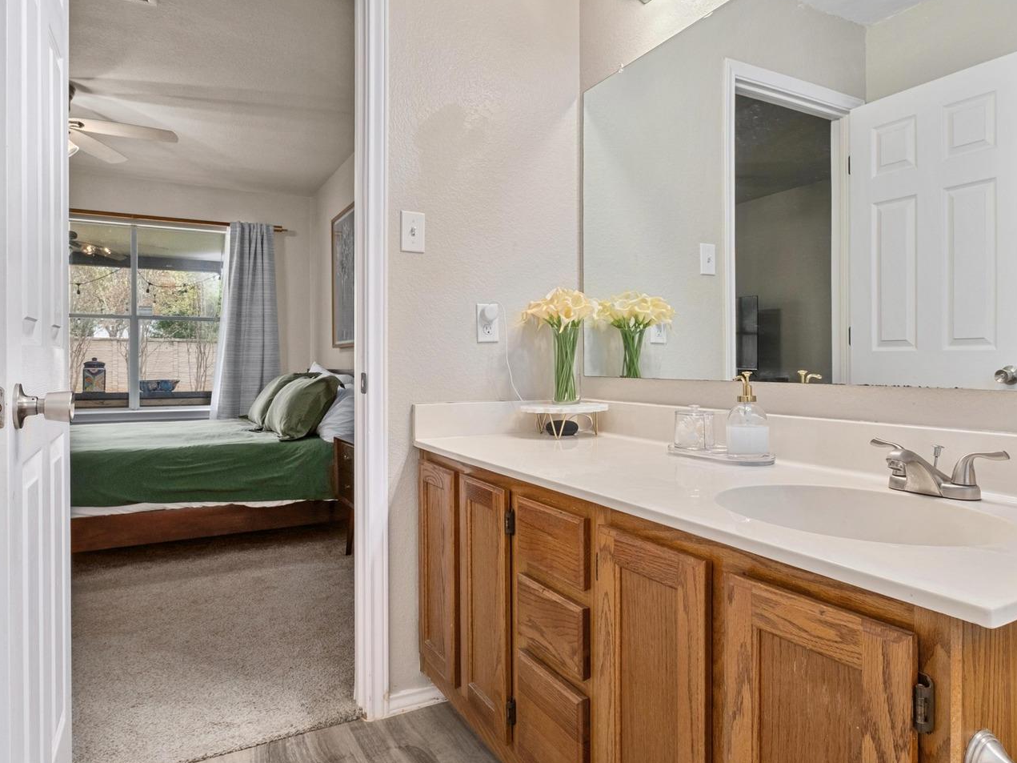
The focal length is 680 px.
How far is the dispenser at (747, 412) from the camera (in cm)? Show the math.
Edge pixels: (747, 372), (750, 458)
True size ≈ 18.9 cm
Size in the image = √((750 - 747)² + (458 - 372)²) = 86 px
Depth = focal length · true size / size in the image = 680 · 18.9 / 86 = 149.4 cm
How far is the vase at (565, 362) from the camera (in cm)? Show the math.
Edge pixels: (567, 324), (567, 403)
True size ≈ 23.5 cm
Size in the image = 403 - 324 = 79 px
Depth = focal length · true size / size in the image = 680 · 23.5 / 79 = 202.3 cm
